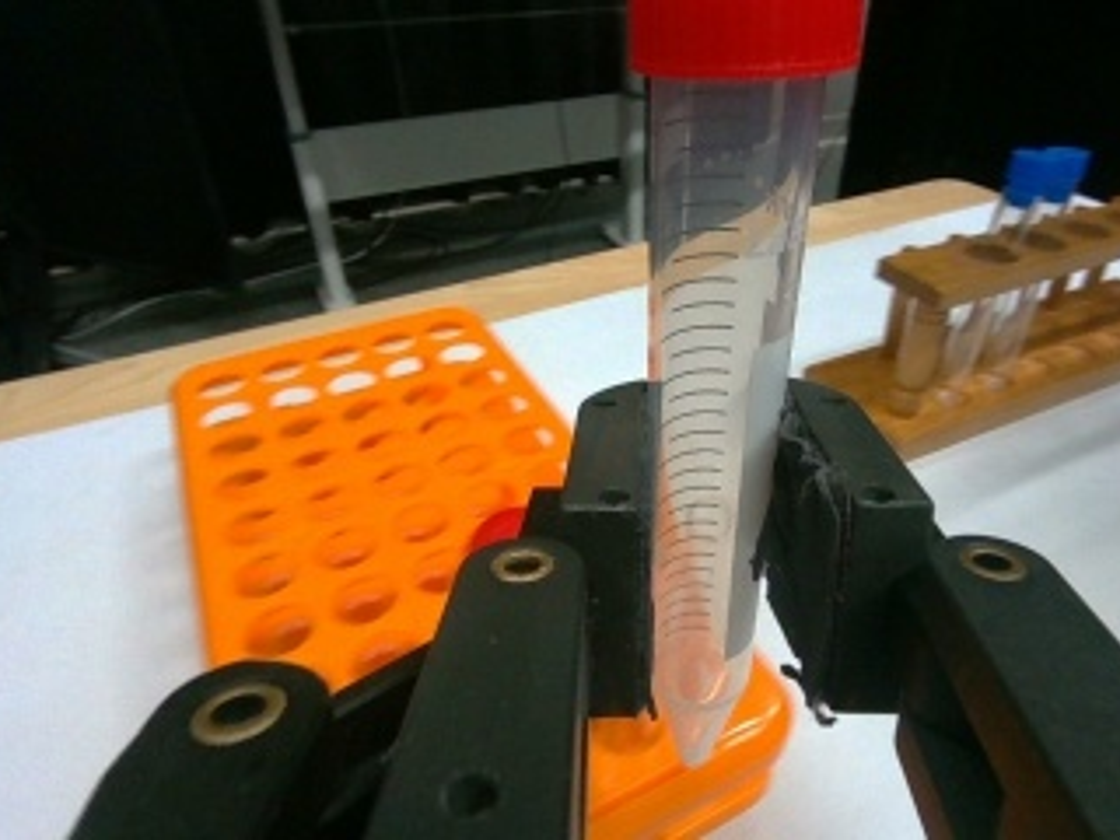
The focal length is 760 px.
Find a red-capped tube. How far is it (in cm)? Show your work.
Location: (698, 40)
Endpoints: (631, 40), (859, 40)
Size in pixels = 859 - 631 = 228 px
Physical size ≈ 1.9 cm
Depth = focal length × physical size / size in pixels = 760 × 1.9 / 228 = 6.3 cm
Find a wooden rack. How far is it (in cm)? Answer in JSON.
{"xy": [1111, 330], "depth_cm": 40.9}
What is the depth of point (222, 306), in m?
1.766
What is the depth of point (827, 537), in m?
0.074
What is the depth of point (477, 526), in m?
0.230
